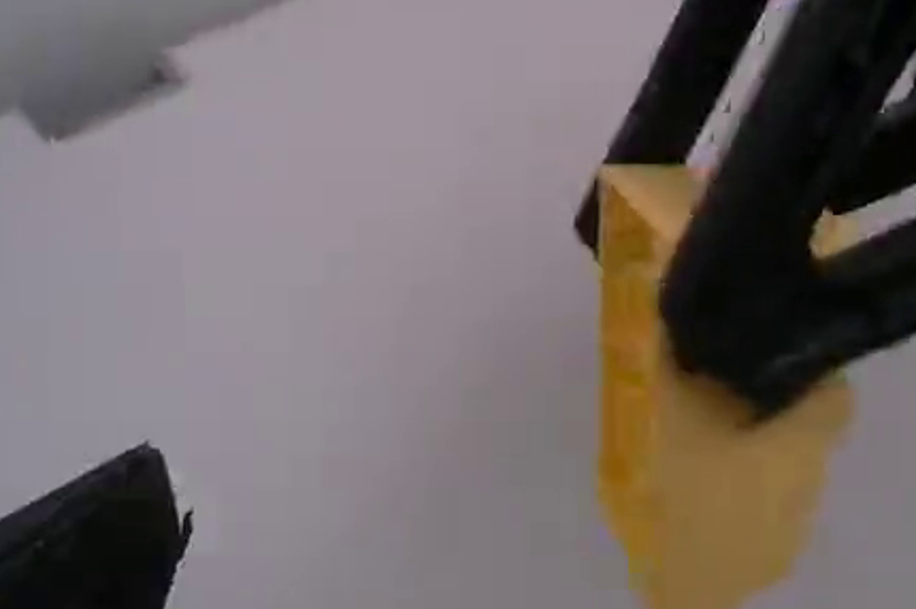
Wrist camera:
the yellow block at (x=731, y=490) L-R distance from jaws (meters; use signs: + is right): 0.017
